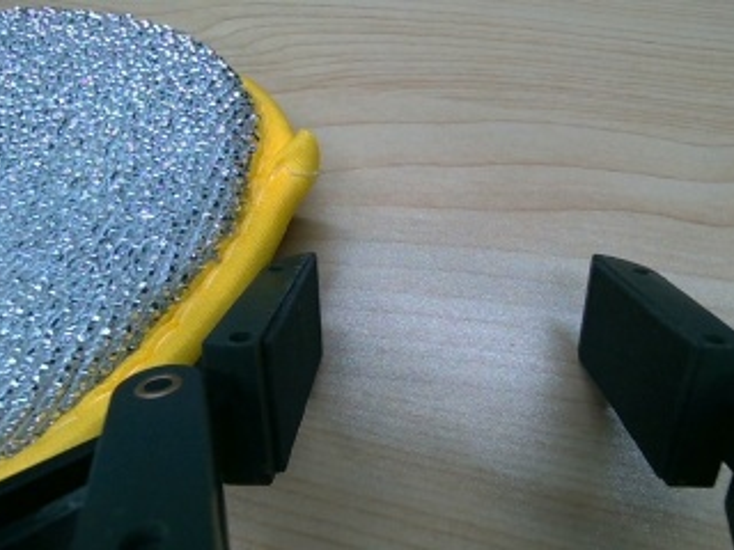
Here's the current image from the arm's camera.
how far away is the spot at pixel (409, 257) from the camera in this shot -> ~12.0 centimeters.
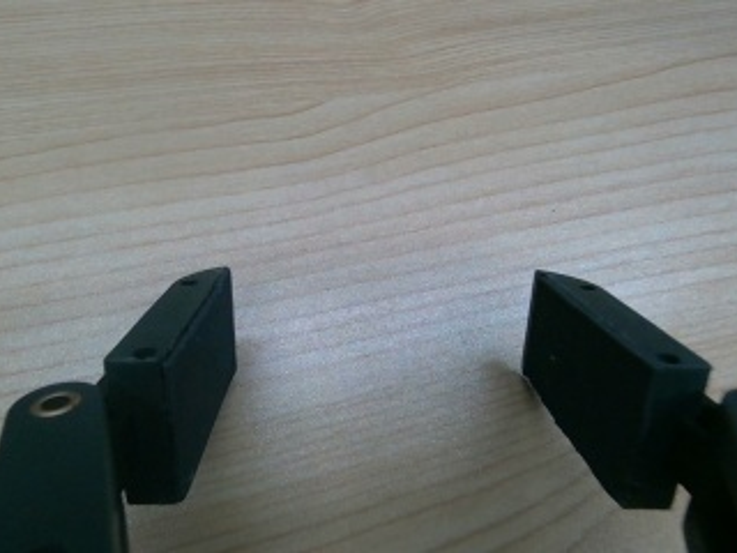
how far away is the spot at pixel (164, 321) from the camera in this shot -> ~7.2 centimeters.
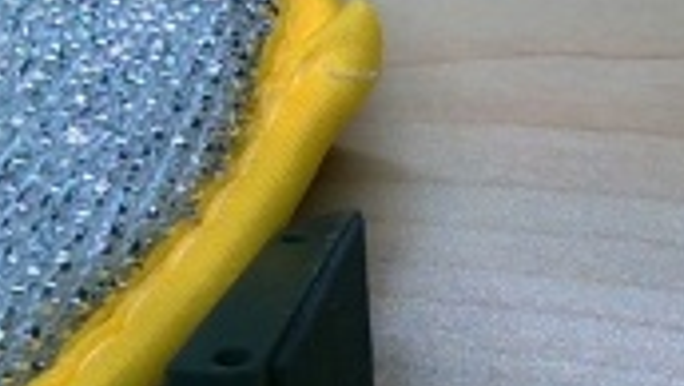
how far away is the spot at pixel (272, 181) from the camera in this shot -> ~10.1 centimeters.
